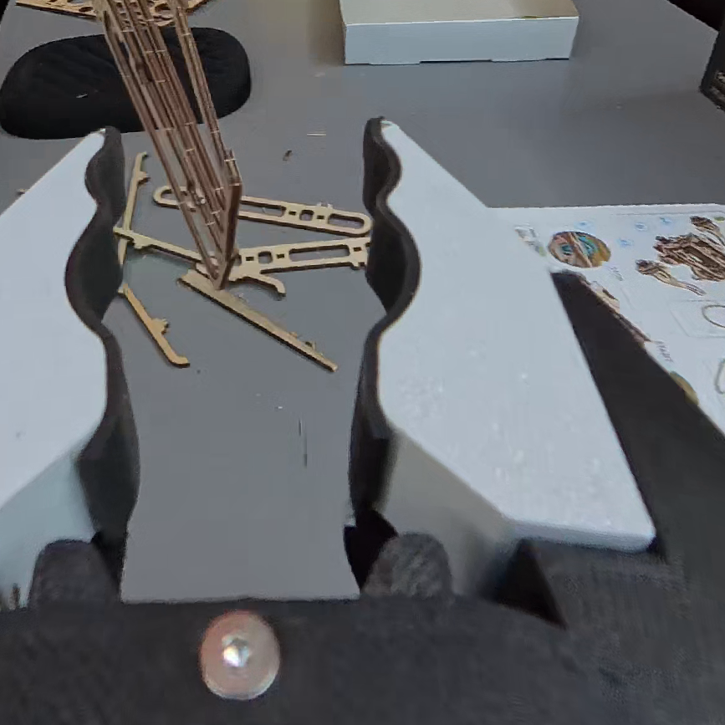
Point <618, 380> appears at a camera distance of 8.6 centimetres.
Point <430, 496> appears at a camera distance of 7.6 centimetres.
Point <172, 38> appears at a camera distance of 47.1 centimetres.
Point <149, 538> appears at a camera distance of 26.5 centimetres.
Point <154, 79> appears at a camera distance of 21.8 centimetres.
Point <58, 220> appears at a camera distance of 9.5 centimetres.
